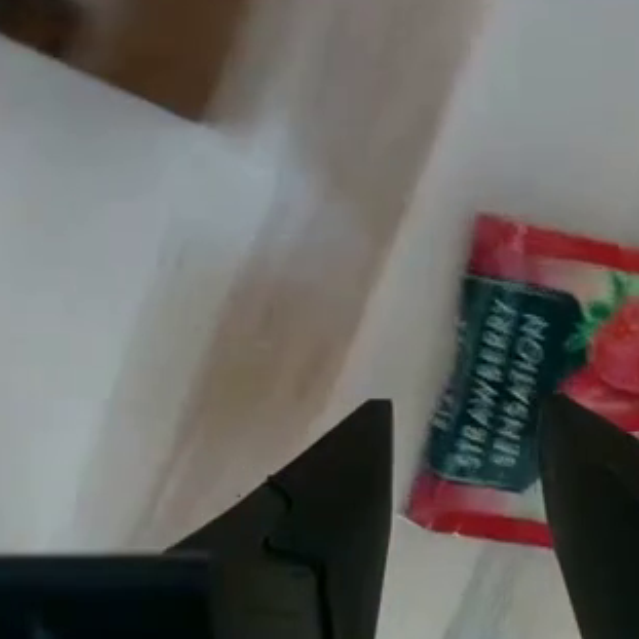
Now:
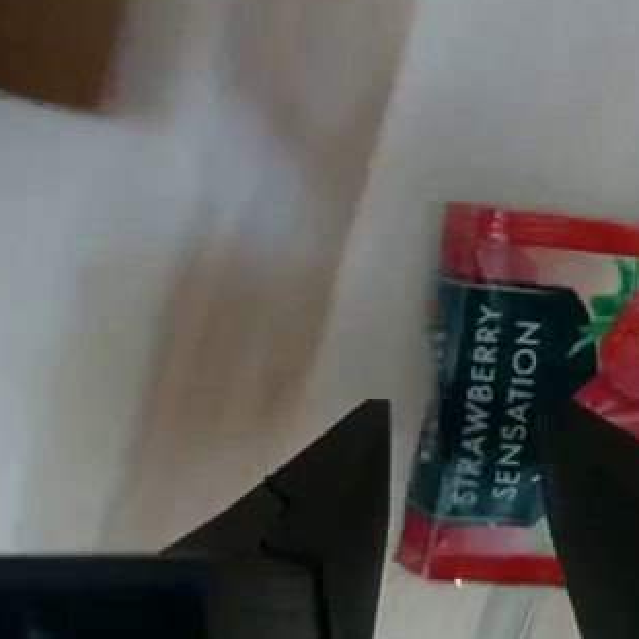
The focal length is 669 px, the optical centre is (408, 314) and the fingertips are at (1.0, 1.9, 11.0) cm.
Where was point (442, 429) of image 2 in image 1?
[455, 401]
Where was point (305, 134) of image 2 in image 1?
[355, 173]
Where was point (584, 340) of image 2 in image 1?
[579, 336]
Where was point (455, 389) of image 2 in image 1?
[469, 368]
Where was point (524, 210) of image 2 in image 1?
[541, 227]
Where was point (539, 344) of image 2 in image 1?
[543, 338]
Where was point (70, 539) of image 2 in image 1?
[123, 509]
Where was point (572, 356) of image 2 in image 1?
[568, 349]
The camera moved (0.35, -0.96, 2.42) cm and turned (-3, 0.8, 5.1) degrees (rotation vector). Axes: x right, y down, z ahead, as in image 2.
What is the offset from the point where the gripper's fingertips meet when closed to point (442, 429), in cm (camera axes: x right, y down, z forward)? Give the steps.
Match in image 1: (455, 401)
Lens distortion: small
With the camera's turn undone = (455, 401) rotated by (3, -0.8, -5.1) degrees = (451, 361)
Disparity in y = 361 - 429 = -68 px
Pixels from centre = 361 - 314 = 47 px
Depth = (focal length * move down - pixels from centre * move ahead) / disparity = (669 * (-0.96) - 47 * 2.42) / (-68) = (-642.24 - 113.74) / (-68) = -755.98 / (-68) = 11.1 cm
Right of the camera = (x - centre x) * depth / focal length = (442 - 408) * 11.1 / 669 = 0.6 cm
Down from the camera = (y - centre y) * depth / focal length = (429 - 314) * 11.1 / 669 = 1.9 cm
Offset = (right, down, depth) - fingertips = (0.6, 1.9, 11.1) - (1.0, 1.9, 11.0) = (-0.4, 0.0, 0.1) cm
Is that point where the fingertips would close? yes
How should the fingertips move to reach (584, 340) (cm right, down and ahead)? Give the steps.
Match in image 1: (579, 336)
Lens distortion: small
With the camera's turn undone = (579, 336) rotated by (3, -0.8, -5.1) degrees = (569, 286)
Disparity in y = 286 - 340 = -54 px
Pixels from centre = 286 - 314 = -28 px
Depth = (focal length * move down - pixels from centre * move ahead) / disparity = (669 * (-0.96) - (-28) * 2.42) / (-54) = (-642.24 - (-67.76)) / (-54) = -574.48 / (-54) = 10.6 cm
Right of the camera = (x - centre x) * depth / focal length = (584 - 408) * 10.6 / 669 = 2.8 cm
Down from the camera = (y - centre y) * depth / focal length = (340 - 314) * 10.6 / 669 = 0.4 cm
Offset = (right, down, depth) - fingertips = (2.8, 0.4, 10.6) - (1.0, 1.9, 11.0) = (1.8, -1.5, -0.4) cm
Is that point where the fingertips would close? maybe
